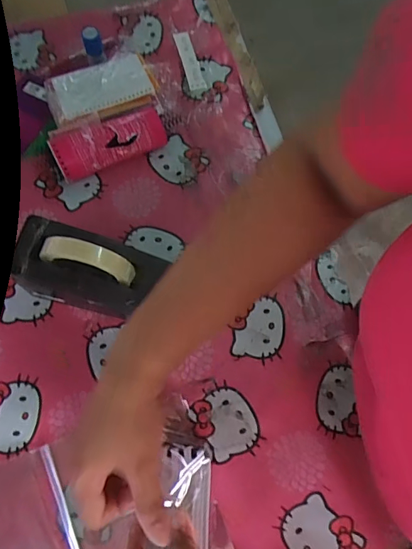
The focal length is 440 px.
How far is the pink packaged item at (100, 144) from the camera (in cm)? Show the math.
Edges: (54, 160), (161, 120)
True size ≈ 16.1 cm
Size in the image = √((161 − 54)² + (160 − 120)²) = 114 px
Depth = focal length × true size ÷ size in the image = 440 × 16.1 ÷ 114 = 62.1 cm
